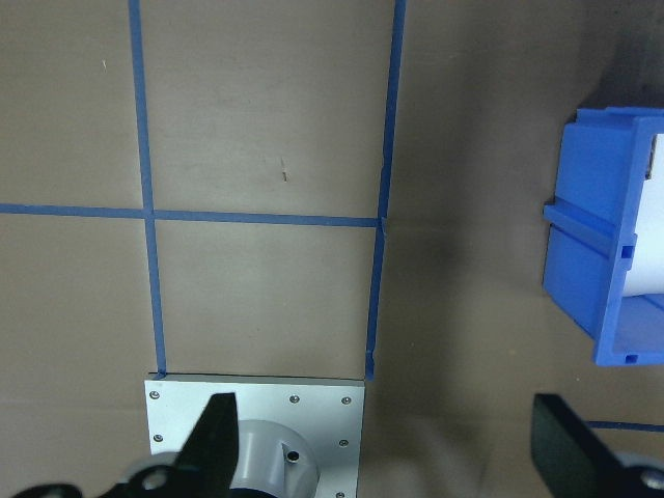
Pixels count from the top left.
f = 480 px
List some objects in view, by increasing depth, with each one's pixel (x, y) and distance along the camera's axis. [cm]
- blue plastic bin: [606, 155], 39.3 cm
- silver metal plate: [327, 413], 56.0 cm

